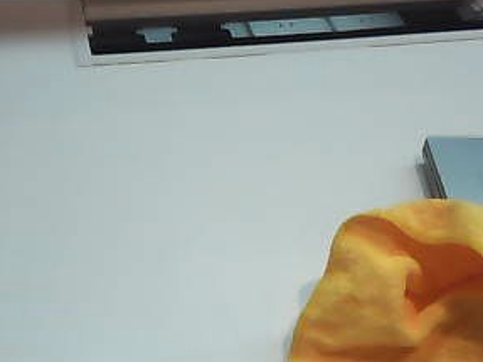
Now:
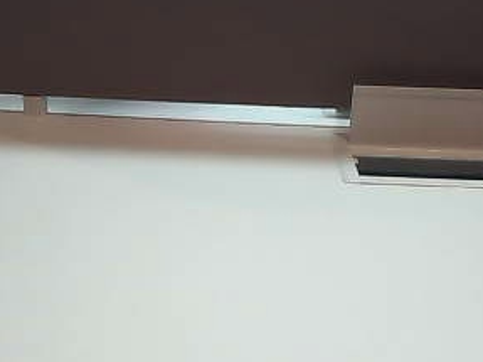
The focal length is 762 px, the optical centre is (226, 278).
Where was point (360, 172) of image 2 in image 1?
[94, 50]
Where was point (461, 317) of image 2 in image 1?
[176, 235]
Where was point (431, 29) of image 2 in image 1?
out of view
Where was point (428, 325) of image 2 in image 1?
[144, 251]
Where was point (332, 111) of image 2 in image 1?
out of view
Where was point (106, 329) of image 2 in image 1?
out of view
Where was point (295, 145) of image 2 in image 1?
[25, 14]
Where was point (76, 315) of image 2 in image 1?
out of view
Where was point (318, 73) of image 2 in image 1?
out of view
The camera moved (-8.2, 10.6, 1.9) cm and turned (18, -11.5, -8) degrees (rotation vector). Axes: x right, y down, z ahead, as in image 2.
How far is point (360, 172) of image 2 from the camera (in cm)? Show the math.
Match in image 1: (94, 50)
Lens distortion: small
Without the rotation = (94, 50) rotated by (-18, 11.5, 8) degrees = (266, 292)
Parallax in y = 292 - 172 = 120 px
Pixels from centre = 292 - 278 = 14 px
Depth = (focal length * move down - pixels from centre * move ahead) / parallax = (762 * 10.6 - 14 * 1.9) / 120 = (8077.2 - 26.6) / 120 = 8050.6 / 120 = 67.1 cm
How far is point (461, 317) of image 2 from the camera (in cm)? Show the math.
Match in image 1: (176, 235)
Lens distortion: small
Without the rotation = (176, 235) rotated by (-18, 11.5, 8) degrees = (321, 484)
Parallax in y = 484 - 317 = 167 px
Pixels from centre = 484 - 278 = 206 px
Depth = (focal length * move down - pixels from centre * move ahead) / parallax = (762 * 10.6 - 206 * 1.9) / 167 = (8077.2 - 391.4) / 167 = 7685.8 / 167 = 46.0 cm
